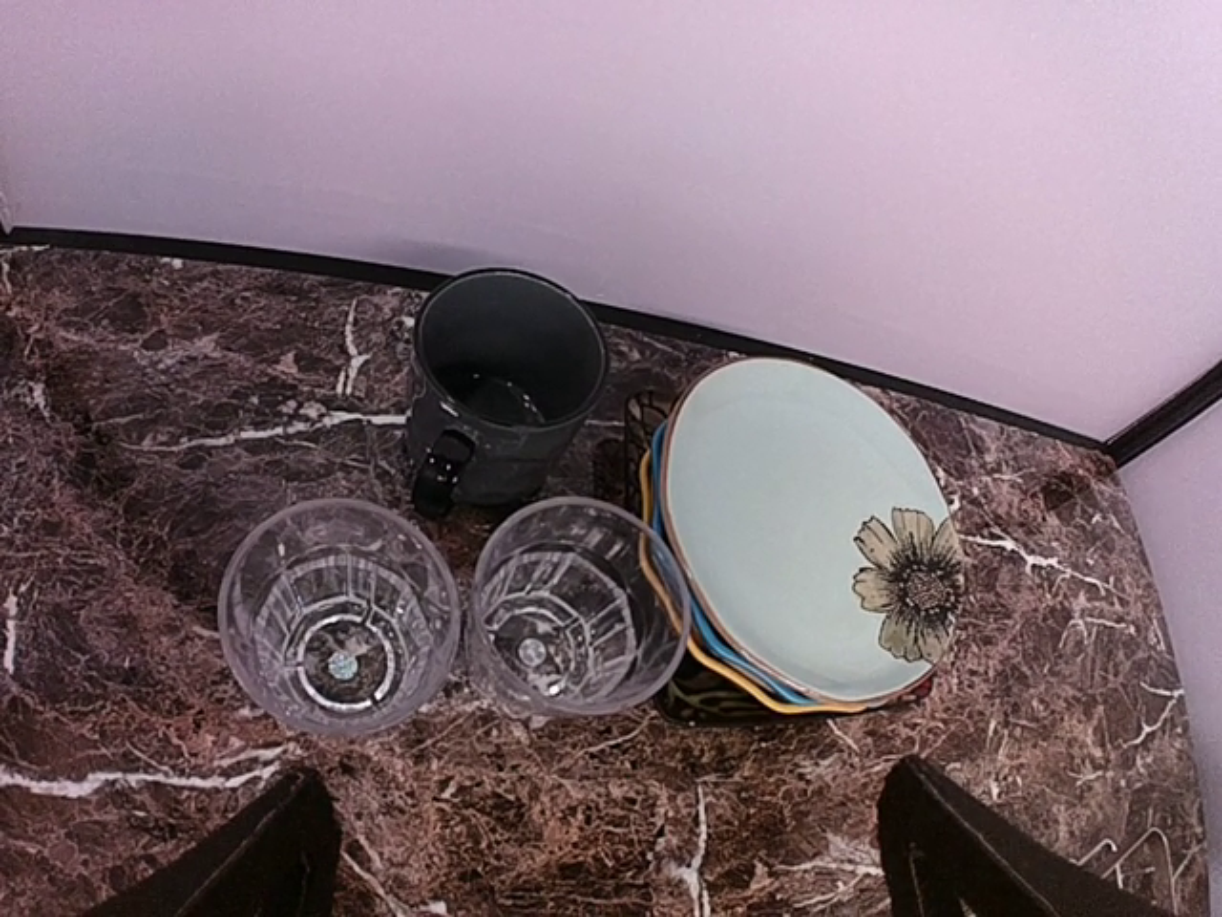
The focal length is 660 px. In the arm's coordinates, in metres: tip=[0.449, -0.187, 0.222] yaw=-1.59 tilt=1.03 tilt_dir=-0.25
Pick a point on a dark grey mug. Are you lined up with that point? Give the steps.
Dark grey mug: at (506, 373)
Where the gripper would land if lowered straight down: (444, 819)
Gap right in the image ≈ 0.012 m
Gap up in the image ≈ 0.230 m
Image right, in the arm's axes = (cos(yaw), sin(yaw)) = (cos(-1.59), sin(-1.59)) = (-0.019, -1.000)
Image up, in the arm's axes = (-sin(yaw), cos(yaw)) = (1.000, -0.019)
Move = gap right × image right + gap up × image up = 0.012 × (-0.019, -1.000) + 0.230 × (1.000, -0.019) = (0.230, -0.016) m
Target = tip + move = (0.449, -0.187) + (0.230, -0.016) = (0.679, -0.203) m
Distance to move = √(0.230² + (-0.016)²) = 0.231 m
Lined up (within 0.02 m)? 0.231 ≥ 0.02, so no
